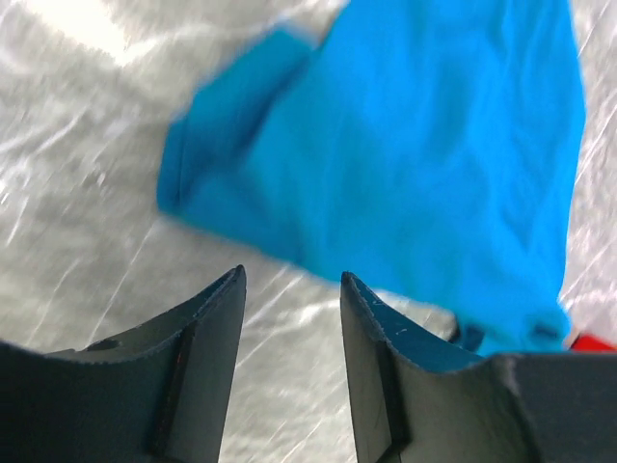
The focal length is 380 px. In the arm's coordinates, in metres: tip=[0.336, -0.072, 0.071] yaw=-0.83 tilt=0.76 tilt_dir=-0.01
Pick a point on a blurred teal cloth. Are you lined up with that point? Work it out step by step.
Blurred teal cloth: at (415, 145)
Where the gripper would land if lowered straight down: (236, 234)
Gap right in the picture ≈ 0.112 m
Gap up in the picture ≈ 0.040 m
Picture right, in the arm's axes = (cos(yaw), sin(yaw)) = (cos(-0.83), sin(-0.83)) = (0.675, -0.738)
Picture up, in the arm's axes = (-sin(yaw), cos(yaw)) = (0.738, 0.675)
Move = gap right · picture right + gap up · picture up = 0.112 · (0.675, -0.738) + 0.040 · (0.738, 0.675) = (0.105, -0.056) m
Target = tip + move = (0.336, -0.072) + (0.105, -0.056) = (0.441, -0.128) m
Length of the move = √(0.105² + (-0.056)²) = 0.119 m
Lined up (within 0.02 m)? 0.119 ≥ 0.02, so no
